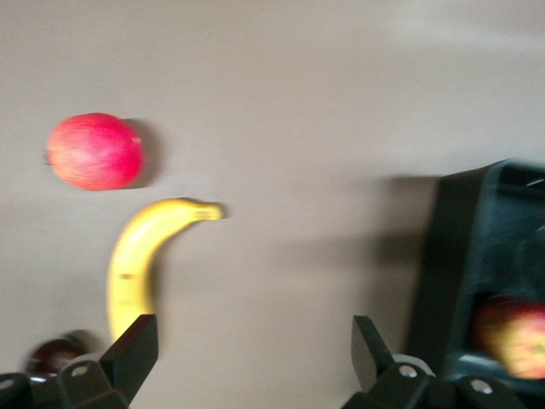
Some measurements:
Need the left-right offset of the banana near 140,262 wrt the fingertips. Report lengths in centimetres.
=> Estimate: 12.4 centimetres to the left.
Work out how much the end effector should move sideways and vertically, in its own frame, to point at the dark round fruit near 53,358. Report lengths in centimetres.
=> It's 21.0 centimetres to the left and 10.1 centimetres down in the gripper's frame.
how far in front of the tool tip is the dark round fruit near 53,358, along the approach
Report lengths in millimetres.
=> Approximately 152 millimetres.
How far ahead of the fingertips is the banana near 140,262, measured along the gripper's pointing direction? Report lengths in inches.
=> 6.4 inches forward.
